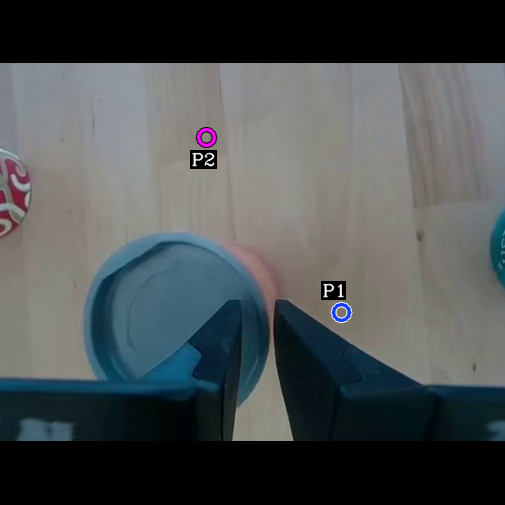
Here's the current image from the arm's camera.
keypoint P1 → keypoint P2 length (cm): 12.3
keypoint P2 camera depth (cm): 19.6
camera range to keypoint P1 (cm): 18.4
